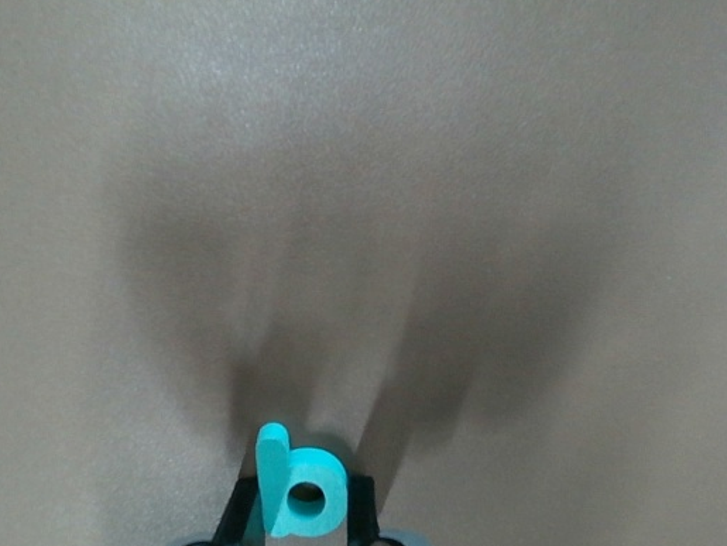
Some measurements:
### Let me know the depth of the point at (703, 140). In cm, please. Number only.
14.0

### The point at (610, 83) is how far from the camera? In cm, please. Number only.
13.5

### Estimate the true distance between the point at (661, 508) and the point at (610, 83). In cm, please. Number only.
12.3

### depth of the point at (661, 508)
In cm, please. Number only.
16.4

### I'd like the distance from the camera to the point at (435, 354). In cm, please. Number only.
14.7

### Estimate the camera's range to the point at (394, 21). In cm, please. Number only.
12.8

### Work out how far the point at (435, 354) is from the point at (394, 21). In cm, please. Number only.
8.3

